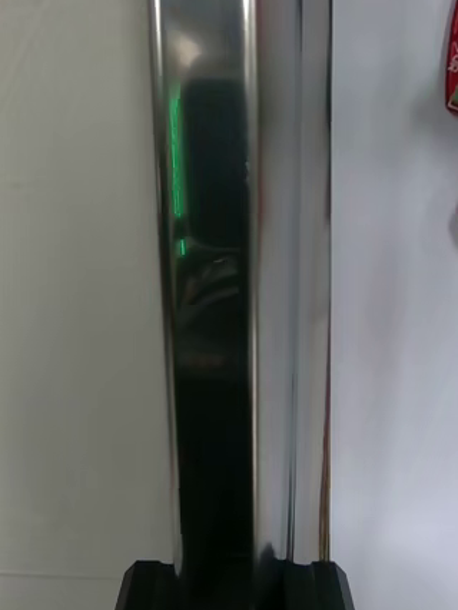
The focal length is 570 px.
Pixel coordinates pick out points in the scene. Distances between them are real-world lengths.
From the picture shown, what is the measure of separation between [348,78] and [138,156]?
0.036 m

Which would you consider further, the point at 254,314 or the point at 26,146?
the point at 26,146

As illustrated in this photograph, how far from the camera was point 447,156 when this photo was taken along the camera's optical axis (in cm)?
8.9

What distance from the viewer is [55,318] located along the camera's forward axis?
0.106 m

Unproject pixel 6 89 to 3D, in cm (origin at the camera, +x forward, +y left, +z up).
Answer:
(9.4, 3.7, 3.6)

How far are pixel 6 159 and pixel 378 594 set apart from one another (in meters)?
0.112

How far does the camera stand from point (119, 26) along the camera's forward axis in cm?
8.9

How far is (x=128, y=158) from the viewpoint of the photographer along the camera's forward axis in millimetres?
95

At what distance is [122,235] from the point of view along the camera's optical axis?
0.100 m

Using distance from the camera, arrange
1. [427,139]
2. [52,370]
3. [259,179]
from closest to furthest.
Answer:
[259,179]
[427,139]
[52,370]

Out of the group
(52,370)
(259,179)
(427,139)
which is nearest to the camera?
(259,179)

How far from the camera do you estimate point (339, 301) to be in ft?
0.320

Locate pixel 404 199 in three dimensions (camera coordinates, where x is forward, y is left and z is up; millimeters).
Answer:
(91, -28, 17)

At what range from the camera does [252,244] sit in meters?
0.066

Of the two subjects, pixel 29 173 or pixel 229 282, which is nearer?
pixel 229 282

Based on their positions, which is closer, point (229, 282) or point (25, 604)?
point (229, 282)

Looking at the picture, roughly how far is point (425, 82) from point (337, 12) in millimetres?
17

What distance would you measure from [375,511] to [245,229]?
0.072m

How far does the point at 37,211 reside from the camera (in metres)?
0.100

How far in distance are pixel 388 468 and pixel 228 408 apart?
0.049 meters

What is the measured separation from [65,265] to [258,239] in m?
0.049

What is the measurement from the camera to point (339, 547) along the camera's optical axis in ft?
0.373

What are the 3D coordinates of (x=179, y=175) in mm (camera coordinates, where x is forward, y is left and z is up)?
(65, 6, 15)
